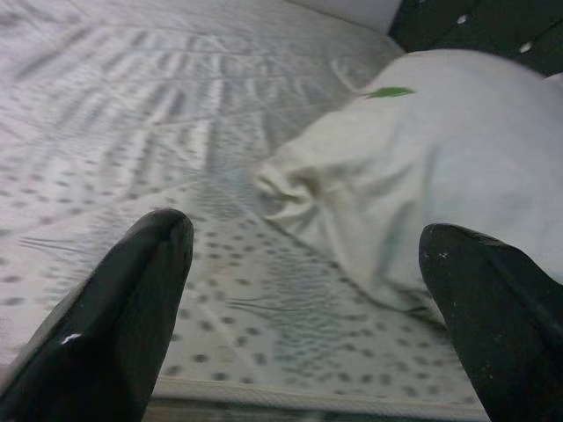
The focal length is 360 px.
From where the camera sits, does the surface at 297,48 lie nearer than the pillow at 422,167?
A. No B. Yes
Answer:
A
How much distance separates the camera from the surface at 413,163?
A. 61.2 cm B. 28.8 cm
Answer:
B
Tell me how far into the scene the surface at 331,147 sits, measured from the camera.
A. 8.8 cm B. 32.1 cm C. 61.4 cm D. 16.8 cm
Answer:
B
The surface at 213,50: more than 90 cm from the lens or not?
A. Yes B. No
Answer:
B
